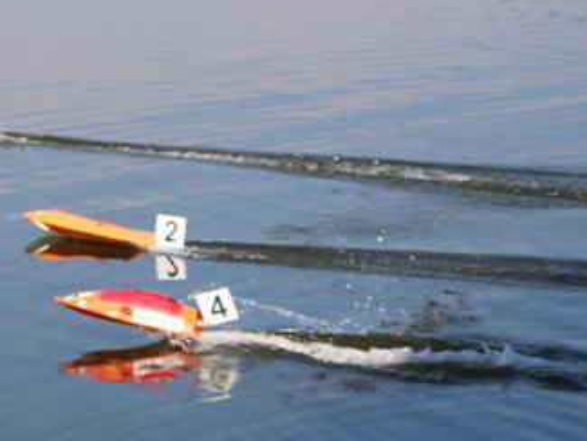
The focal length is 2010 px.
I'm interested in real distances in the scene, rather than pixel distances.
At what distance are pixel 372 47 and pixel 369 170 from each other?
20.5 ft

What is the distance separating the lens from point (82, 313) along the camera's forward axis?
50.9 feet

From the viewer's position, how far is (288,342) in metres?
14.7

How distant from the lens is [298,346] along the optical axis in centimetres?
1461

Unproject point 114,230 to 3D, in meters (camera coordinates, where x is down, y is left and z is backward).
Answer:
(0.08, 1.55, -17.42)

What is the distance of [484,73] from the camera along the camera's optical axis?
23.4m

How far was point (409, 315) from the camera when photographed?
15087mm

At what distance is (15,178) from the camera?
20.1 m

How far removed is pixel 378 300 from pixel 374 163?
3.97 metres

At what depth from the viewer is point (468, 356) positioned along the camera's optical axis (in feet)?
46.2

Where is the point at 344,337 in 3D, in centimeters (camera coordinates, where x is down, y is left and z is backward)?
(85, -36, -1469)

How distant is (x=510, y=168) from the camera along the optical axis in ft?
62.3

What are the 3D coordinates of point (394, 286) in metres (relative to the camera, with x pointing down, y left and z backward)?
(0.51, -0.78, -15.81)

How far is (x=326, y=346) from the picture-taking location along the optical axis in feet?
47.7
